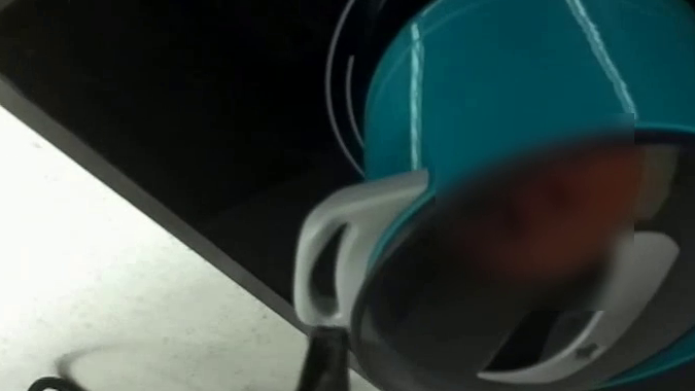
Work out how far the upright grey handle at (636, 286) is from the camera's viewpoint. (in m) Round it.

About 0.19 meters.

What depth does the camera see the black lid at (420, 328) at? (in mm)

About 196 millimeters.

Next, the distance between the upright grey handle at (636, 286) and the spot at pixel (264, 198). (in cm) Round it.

About 15 centimeters.

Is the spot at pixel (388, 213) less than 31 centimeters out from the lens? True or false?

True.

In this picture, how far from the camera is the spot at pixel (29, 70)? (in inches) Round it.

About 10 inches.

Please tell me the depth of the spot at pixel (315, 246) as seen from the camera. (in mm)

About 179 millimeters.

